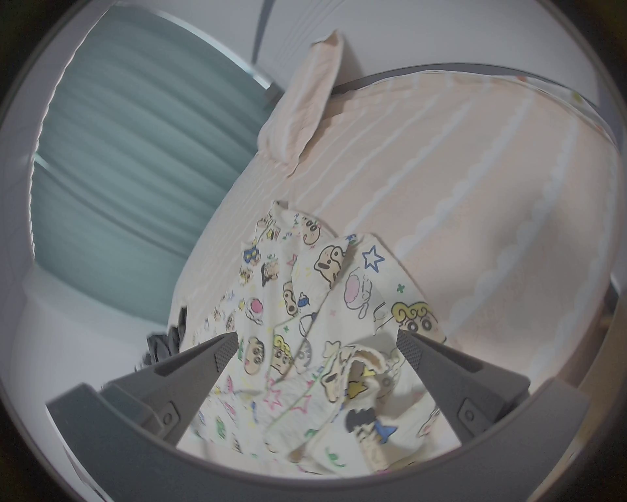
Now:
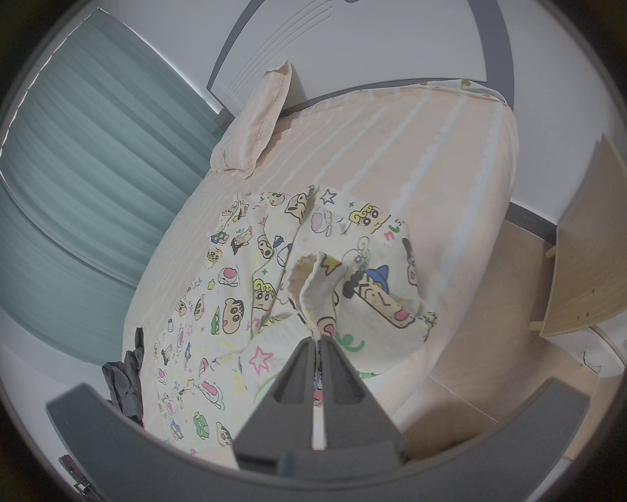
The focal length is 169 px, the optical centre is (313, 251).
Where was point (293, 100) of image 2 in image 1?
[347, 76]
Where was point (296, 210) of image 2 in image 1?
[328, 270]
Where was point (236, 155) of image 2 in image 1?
[278, 146]
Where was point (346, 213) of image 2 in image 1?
[391, 298]
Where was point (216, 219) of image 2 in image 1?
[253, 225]
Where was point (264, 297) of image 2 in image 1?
[282, 359]
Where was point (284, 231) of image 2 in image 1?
[311, 292]
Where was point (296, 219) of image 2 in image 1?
[325, 282]
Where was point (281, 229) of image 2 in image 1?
[309, 287]
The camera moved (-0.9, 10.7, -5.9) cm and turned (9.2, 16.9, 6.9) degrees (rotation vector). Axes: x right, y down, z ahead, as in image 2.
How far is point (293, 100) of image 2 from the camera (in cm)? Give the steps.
Same point in image 1: (347, 76)
Lens distortion: too large to triangulate
Depth ~ 54.7 cm
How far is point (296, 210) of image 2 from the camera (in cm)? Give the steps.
Same point in image 1: (328, 270)
Lens distortion: small
Without the rotation = (328, 270) rotated by (-9.2, -16.9, -6.9) degrees = (281, 300)
Parallax in y = 300 - 210 = 90 px
Pixels from centre = 300 - 251 = 49 px
Depth = (focal length * move down - pixels from centre * move ahead) / parallax = (169 * 10.7 - 49 * (-5.9)) / 90 = (1808.3 - (-289.1)) / 90 = 2097.4 / 90 = 23.3 cm
